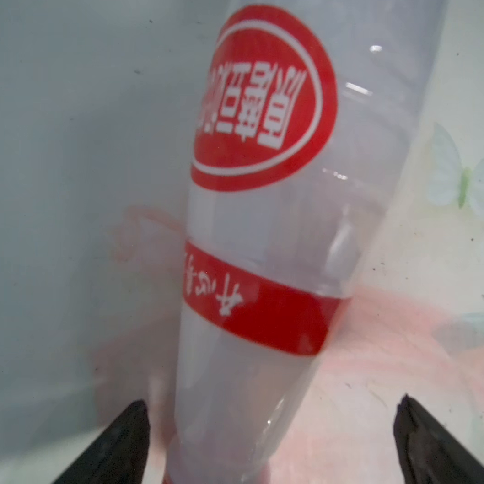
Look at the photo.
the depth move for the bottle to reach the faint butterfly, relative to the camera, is farther
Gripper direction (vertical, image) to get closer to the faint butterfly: up.
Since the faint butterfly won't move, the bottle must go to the right in the image to meet it.
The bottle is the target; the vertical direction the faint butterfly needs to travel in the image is up.
